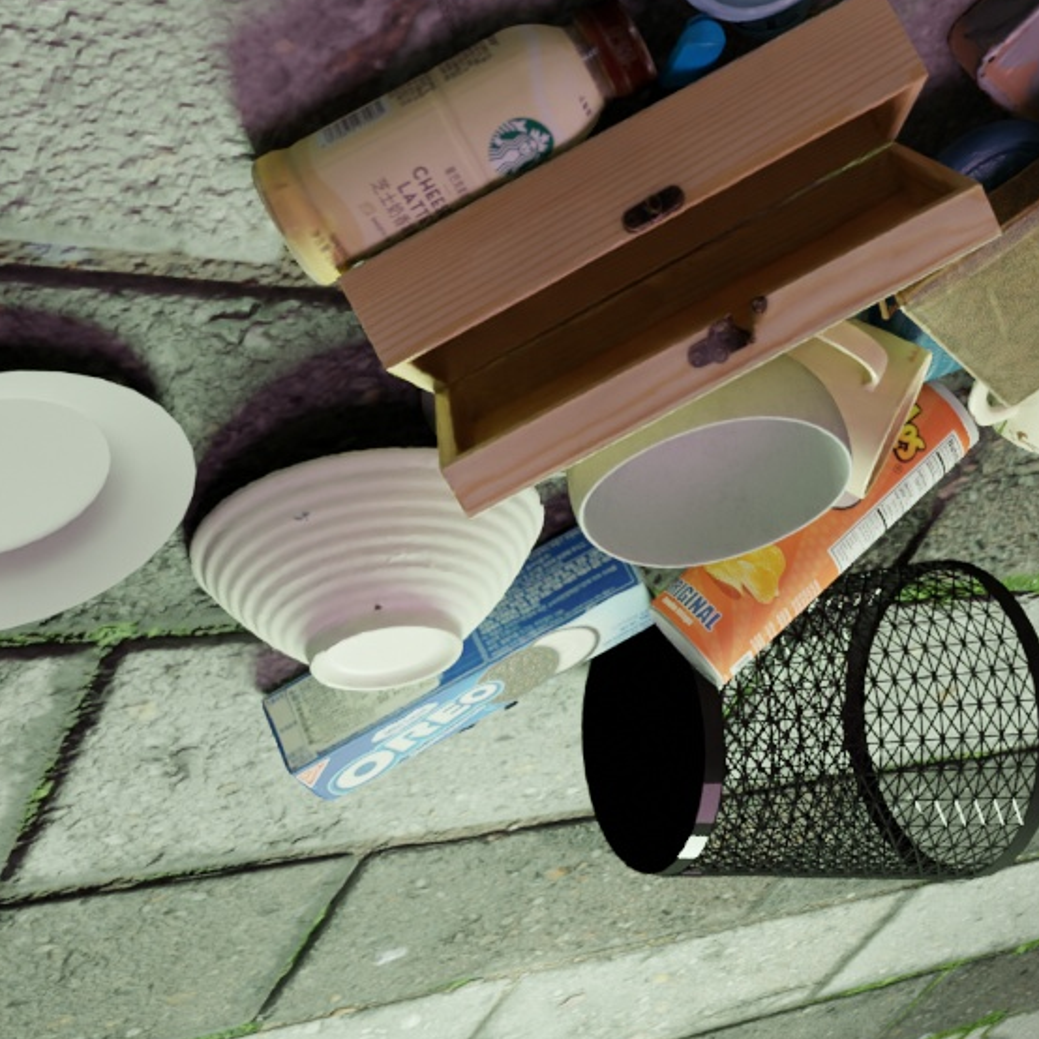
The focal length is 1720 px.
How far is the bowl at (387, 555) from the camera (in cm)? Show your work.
Edge pixels: (191, 540), (539, 537)
Physical size parallel to the image plane ≈ 17.4 cm
Size in pixels = sqrt((539 - 191)^2 + (540 - 537)^2) = 348 px
Distance = focal length * physical size / size in pixels = 1720 * 17.4 / 348 = 86.0 cm
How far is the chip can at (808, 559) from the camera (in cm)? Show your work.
Edge pixels: (675, 646), (957, 397)
Physical size parallel to the image plane ≈ 21.9 cm
Size in pixels = sqrt((957 - 675)^2 + (646 - 397)^2) = 376 px
Distance = focal length * physical size / size in pixels = 1720 * 21.9 / 376 = 100.2 cm
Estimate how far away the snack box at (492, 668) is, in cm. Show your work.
Edge pixels: (282, 757), (634, 567)
Physical size parallel to the image plane ≈ 23.1 cm
Size in pixels = sqrt((634 - 282)^2 + (757 - 567)^2) = 400 px
Distance = focal length * physical size / size in pixels = 1720 * 23.1 / 400 = 99.3 cm
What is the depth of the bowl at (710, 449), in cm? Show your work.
Edge pixels: (589, 540), (840, 411)
Physical size parallel to the image plane ≈ 13.3 cm
Size in pixels = sqrt((840 - 589)^2 + (540 - 411)^2) = 282 px
Distance = focal length * physical size / size in pixels = 1720 * 13.3 / 282 = 81.1 cm
